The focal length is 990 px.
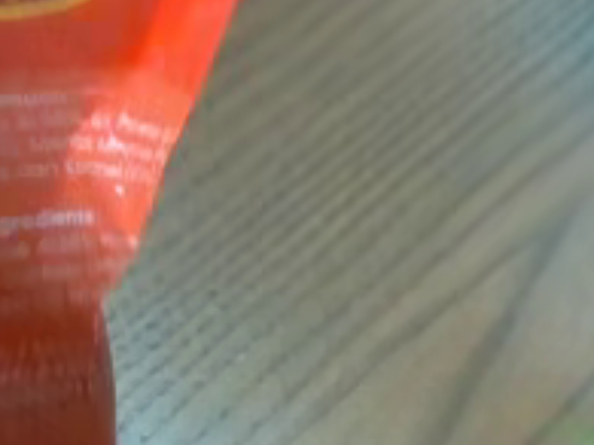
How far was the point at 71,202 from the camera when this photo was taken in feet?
0.492

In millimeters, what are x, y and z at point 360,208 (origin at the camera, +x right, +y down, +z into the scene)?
(13, -3, 200)

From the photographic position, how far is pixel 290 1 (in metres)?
0.175

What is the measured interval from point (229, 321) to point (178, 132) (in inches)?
1.54

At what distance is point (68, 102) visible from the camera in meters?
0.146

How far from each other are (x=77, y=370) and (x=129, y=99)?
0.143 feet

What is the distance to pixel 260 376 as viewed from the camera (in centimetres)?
19.3

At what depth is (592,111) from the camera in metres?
0.253

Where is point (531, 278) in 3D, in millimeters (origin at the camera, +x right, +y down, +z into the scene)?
(59, 14, 253)

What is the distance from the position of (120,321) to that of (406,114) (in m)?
0.075

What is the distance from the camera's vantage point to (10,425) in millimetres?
149

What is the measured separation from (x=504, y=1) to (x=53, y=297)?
121 millimetres

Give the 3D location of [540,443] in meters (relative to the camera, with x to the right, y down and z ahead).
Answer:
(0.068, 0.062, 0.278)

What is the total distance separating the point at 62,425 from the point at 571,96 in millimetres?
150

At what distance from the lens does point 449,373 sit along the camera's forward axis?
238mm

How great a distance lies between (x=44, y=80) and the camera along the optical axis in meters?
0.143

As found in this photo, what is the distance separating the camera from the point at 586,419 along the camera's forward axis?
0.965 feet
